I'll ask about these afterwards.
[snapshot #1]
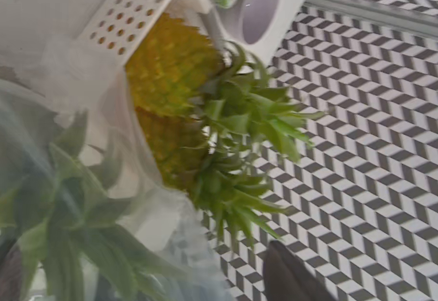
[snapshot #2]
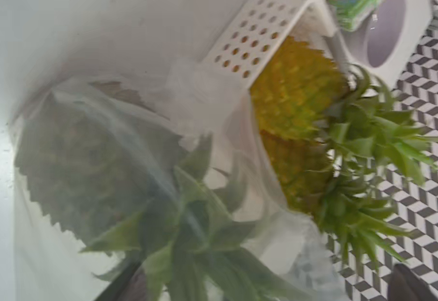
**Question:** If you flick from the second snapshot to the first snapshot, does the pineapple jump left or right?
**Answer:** Left.

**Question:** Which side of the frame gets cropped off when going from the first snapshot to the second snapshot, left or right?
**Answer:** Right.

